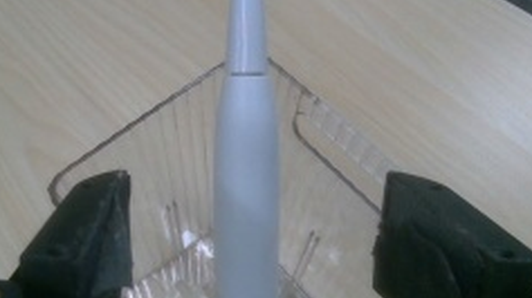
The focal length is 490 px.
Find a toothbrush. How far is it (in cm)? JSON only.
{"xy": [245, 137], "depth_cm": 16.9}
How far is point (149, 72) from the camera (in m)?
0.339
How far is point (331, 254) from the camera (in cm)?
21.3
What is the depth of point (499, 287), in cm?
6.9
